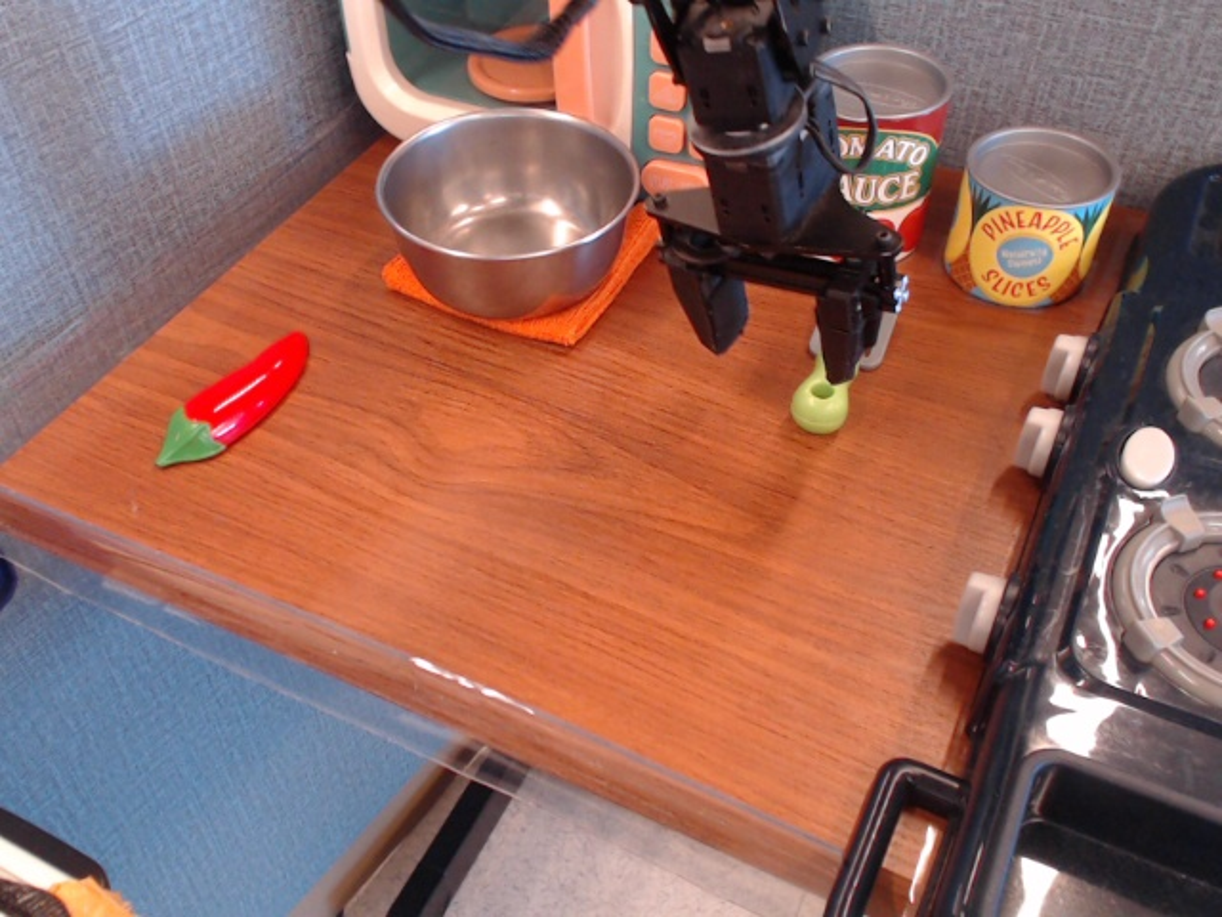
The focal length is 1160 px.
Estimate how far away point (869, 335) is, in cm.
44.5
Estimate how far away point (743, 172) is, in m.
0.391
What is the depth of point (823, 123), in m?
0.403
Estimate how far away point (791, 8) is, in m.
0.349
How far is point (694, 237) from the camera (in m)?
0.441
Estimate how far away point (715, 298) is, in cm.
45.9
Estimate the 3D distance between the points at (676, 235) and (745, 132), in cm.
7.2
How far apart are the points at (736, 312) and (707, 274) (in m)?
0.036
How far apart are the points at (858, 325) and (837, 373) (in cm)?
3.0
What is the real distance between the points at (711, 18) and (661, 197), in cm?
8.9
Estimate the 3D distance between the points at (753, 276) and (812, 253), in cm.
3.8
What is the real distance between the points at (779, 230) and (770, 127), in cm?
4.0
